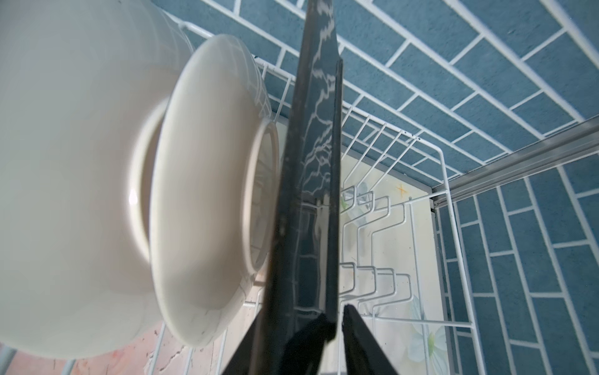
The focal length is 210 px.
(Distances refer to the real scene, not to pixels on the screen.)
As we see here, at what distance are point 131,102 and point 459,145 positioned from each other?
0.462m

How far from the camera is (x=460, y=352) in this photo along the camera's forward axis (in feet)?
1.263

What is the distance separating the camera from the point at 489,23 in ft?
0.734

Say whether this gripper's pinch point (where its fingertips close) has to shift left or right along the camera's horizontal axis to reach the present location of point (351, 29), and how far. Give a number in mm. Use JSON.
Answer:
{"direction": "right", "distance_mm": 56}

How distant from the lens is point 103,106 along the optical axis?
0.085 m

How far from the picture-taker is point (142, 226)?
0.101m

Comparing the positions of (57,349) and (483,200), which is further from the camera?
(483,200)

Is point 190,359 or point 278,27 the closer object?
point 190,359

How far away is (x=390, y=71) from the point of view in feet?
0.922

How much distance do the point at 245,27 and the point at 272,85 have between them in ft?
0.224

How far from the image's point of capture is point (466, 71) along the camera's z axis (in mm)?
269

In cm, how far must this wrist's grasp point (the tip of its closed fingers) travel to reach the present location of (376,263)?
26.8

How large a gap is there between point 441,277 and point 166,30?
19.42 inches

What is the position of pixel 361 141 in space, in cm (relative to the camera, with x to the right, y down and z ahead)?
(10.8, -8.9, 38.1)

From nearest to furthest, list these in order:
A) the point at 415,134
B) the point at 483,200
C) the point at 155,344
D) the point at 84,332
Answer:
1. the point at 84,332
2. the point at 155,344
3. the point at 415,134
4. the point at 483,200

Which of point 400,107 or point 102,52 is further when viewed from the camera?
point 400,107

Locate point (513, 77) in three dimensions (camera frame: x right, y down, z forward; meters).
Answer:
(0.267, -0.139, 0.266)

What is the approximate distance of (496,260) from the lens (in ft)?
1.233

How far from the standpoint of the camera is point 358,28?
0.242m

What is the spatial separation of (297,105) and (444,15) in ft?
0.865

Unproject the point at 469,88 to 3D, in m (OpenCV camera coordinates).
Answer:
(0.229, -0.134, 0.288)

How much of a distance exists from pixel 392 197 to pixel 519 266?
0.219 m

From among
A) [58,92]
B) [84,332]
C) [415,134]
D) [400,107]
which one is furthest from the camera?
[415,134]

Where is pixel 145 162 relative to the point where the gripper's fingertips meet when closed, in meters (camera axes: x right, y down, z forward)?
(-0.074, -0.064, 0.003)

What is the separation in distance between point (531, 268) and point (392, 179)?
0.245m

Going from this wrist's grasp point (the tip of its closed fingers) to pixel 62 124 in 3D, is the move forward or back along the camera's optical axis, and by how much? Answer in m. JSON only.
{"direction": "back", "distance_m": 0.020}

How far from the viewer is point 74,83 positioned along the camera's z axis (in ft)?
0.255
